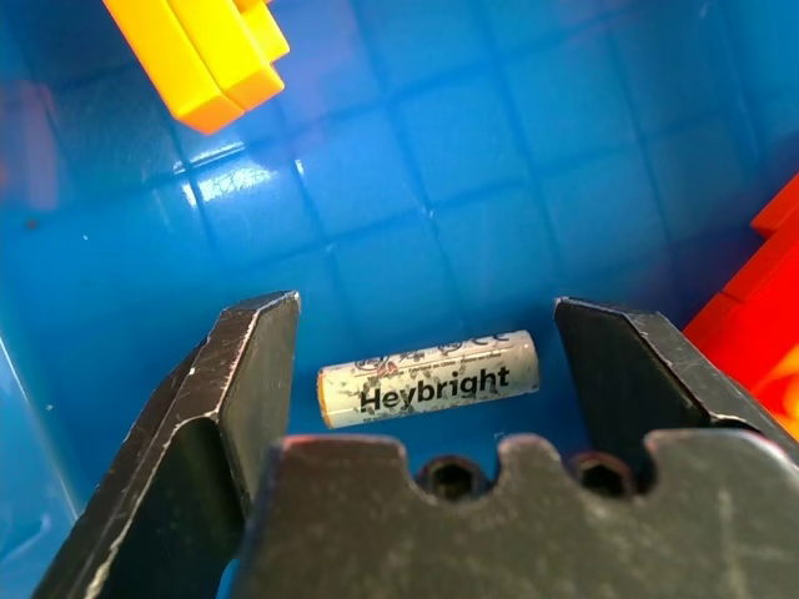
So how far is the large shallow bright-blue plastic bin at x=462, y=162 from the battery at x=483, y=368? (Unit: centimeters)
Straight line: 4.4 cm.

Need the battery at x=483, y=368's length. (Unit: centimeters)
I'd put the battery at x=483, y=368 at 4.6 cm.

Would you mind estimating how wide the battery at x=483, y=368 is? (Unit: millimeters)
I'd say 12 mm.

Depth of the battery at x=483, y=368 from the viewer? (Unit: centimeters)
Maybe 10.2 cm.

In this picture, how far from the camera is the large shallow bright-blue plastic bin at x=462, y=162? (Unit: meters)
Maybe 0.106 m.

